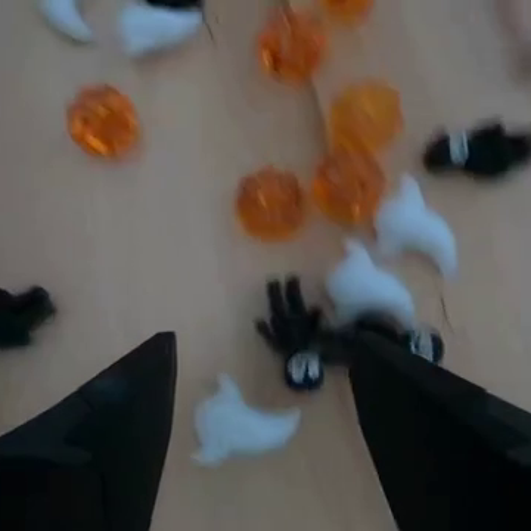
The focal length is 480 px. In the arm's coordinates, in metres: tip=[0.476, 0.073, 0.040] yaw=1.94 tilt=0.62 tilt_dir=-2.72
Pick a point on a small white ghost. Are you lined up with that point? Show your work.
Small white ghost: at (241, 429)
Going straight down, the gripper lands at: (254, 361)
Error right in the picture ≈ -0.005 m
Error up in the picture ≈ -0.021 m
Picture right, in the arm's axes = (cos(yaw), sin(yaw)) = (cos(1.94), sin(1.94)) = (-0.361, 0.933)
Picture up, in the arm's axes = (-sin(yaw), cos(yaw)) = (-0.933, -0.361)
Move = error right · picture right + error up · picture up = -0.005 · (-0.361, 0.933) + (-0.021) · (-0.933, -0.361) = (0.021, 0.003) m
New position = tip + move = (0.476, 0.073) + (0.021, 0.003) = (0.497, 0.076) m
Length of the move = √(0.021² + 0.003²) = 0.021 m
Lined up (within 0.02 m)? 0.021 ≥ 0.02, so no
